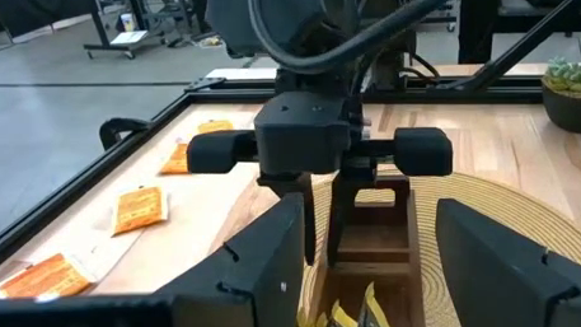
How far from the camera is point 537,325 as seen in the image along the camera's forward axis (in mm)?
61

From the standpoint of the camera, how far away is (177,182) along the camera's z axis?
56.0cm

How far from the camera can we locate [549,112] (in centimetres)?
52.6

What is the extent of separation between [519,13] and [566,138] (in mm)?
456

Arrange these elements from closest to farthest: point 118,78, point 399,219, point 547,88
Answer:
point 399,219, point 547,88, point 118,78

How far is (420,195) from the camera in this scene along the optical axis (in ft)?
1.49

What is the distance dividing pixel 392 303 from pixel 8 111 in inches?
148.23

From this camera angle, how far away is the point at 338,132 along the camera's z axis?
224 mm

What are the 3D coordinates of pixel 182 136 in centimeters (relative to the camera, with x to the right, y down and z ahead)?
(-16.7, -4.3, 66.9)

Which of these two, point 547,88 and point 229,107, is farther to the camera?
point 229,107

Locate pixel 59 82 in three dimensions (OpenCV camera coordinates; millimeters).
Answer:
(-1994, -713, 3774)

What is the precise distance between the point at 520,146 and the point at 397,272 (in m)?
0.30

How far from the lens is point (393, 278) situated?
1.066ft

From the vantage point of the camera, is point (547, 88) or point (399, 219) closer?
point (399, 219)

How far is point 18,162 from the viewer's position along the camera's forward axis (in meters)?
2.57

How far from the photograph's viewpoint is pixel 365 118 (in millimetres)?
623

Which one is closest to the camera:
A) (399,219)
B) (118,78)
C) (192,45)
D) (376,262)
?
(376,262)

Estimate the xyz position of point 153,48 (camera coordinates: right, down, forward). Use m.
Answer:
(-1.376, -1.162, 4.286)

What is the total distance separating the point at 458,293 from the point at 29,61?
527.1 centimetres

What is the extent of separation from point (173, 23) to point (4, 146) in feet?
7.93

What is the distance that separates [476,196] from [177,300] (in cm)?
45.0

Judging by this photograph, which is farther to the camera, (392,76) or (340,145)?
(392,76)

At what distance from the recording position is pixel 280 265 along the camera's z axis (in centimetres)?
7.7
